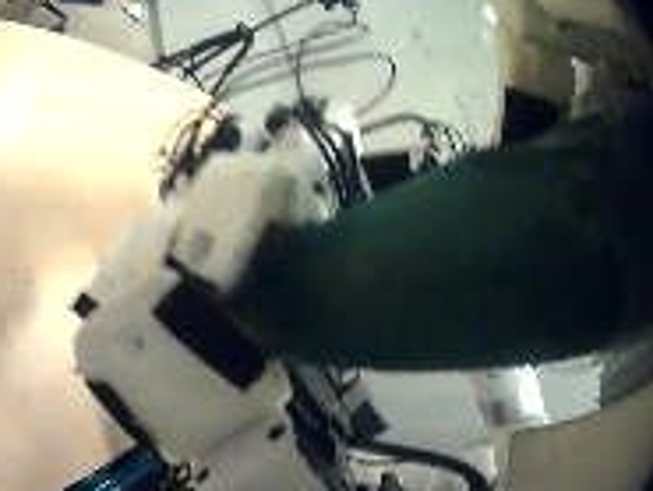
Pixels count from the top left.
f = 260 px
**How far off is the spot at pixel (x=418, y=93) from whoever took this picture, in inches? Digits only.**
39

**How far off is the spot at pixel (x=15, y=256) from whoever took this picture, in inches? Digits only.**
7

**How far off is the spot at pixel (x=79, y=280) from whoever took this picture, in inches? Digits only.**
10

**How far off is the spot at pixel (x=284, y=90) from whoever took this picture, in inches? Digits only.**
44

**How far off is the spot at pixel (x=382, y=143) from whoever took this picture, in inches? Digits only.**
42

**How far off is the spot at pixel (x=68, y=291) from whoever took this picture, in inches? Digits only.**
9

